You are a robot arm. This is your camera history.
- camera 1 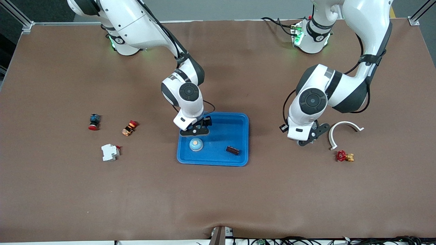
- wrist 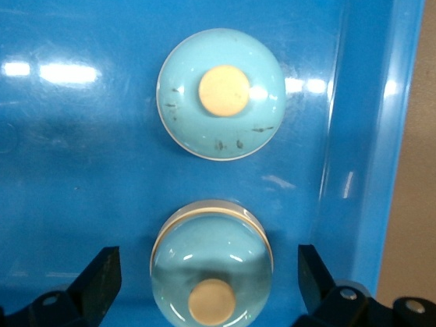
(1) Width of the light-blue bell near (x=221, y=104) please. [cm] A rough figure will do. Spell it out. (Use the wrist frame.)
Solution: Six centimetres
